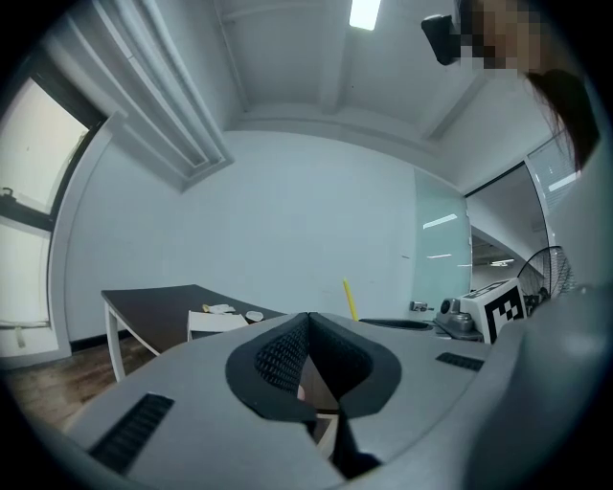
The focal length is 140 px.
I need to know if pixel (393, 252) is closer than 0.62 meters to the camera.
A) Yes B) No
B

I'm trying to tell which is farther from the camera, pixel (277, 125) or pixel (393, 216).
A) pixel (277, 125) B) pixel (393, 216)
A

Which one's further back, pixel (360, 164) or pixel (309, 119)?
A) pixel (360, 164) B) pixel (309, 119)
B

